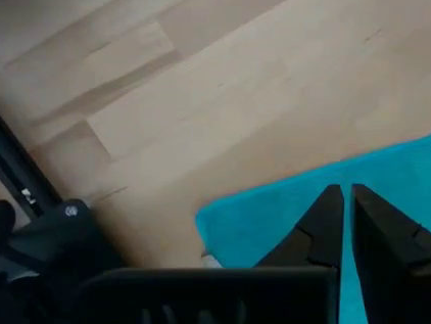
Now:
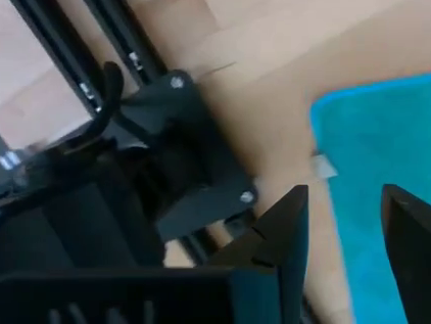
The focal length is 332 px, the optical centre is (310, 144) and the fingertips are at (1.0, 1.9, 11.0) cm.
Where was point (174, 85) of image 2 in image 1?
[68, 213]
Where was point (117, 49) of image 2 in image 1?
[9, 188]
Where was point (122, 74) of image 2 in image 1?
[13, 209]
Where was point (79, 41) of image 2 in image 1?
out of view
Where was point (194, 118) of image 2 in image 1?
[88, 240]
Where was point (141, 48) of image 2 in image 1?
[34, 184]
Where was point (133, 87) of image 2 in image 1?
[24, 220]
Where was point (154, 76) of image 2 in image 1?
[47, 207]
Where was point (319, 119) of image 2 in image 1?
[205, 225]
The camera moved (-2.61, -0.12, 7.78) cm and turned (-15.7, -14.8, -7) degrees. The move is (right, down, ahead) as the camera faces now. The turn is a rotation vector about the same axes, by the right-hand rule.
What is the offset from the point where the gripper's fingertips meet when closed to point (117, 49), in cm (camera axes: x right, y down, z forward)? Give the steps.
Same point in image 1: (9, 188)
Lens distortion: small, but the parallax is too slight for a reliable depth
Estimated depth ≈ 25.4 cm
Right of the camera ≈ -14.9 cm
Down from the camera ≈ -7.4 cm
Offset = (right, down, depth) - fingertips = (-14.9, -7.4, 25.4) - (1.0, 1.9, 11.0) = (-15.9, -9.3, 14.4) cm
Between the fingers? no
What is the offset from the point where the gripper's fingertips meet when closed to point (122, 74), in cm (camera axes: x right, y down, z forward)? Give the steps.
Same point in image 1: (13, 209)
Lens distortion: small, but the parallax is too slight for a reliable depth
Estimated depth ≈ 25.6 cm
Right of the camera ≈ -14.7 cm
Down from the camera ≈ -5.5 cm
Offset = (right, down, depth) - fingertips = (-14.7, -5.5, 25.6) - (1.0, 1.9, 11.0) = (-15.7, -7.4, 14.6) cm
Between the fingers? no
